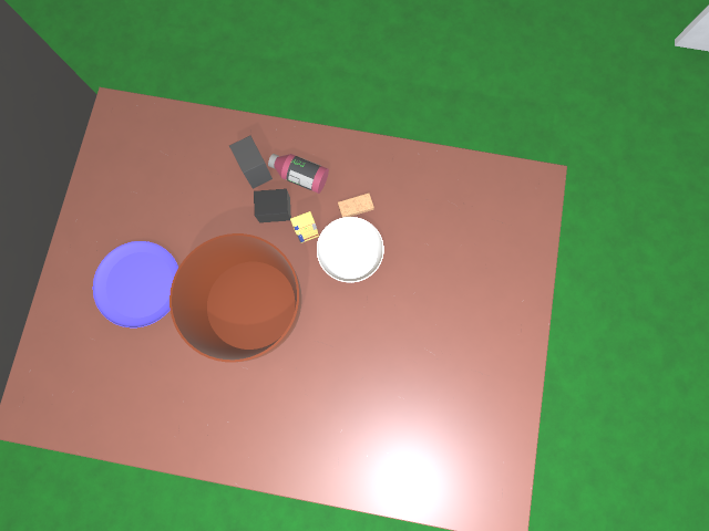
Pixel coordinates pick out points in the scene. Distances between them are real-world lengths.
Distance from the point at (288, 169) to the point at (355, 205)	162 millimeters
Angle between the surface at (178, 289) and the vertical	2°
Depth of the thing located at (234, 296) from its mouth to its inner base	143 millimeters
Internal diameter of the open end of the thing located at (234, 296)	231 millimeters
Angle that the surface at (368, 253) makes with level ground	0°
